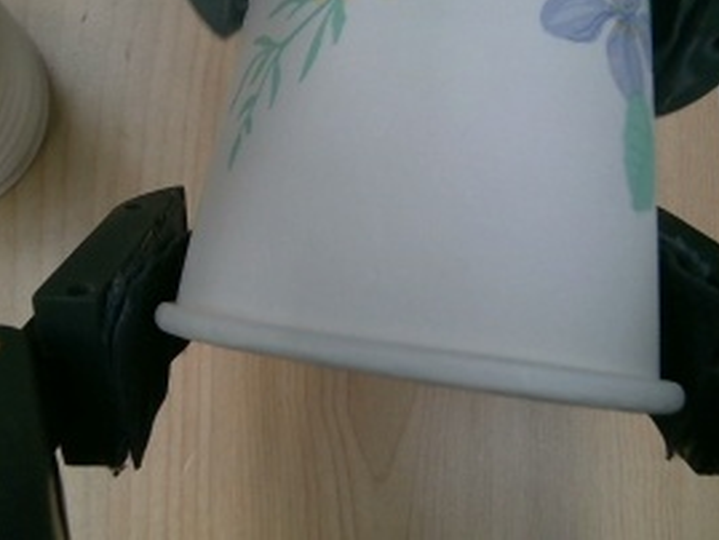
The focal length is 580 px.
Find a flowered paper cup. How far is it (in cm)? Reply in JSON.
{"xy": [437, 167], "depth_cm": 5.4}
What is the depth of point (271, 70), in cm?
6.5
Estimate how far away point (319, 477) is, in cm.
17.3
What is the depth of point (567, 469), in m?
0.183
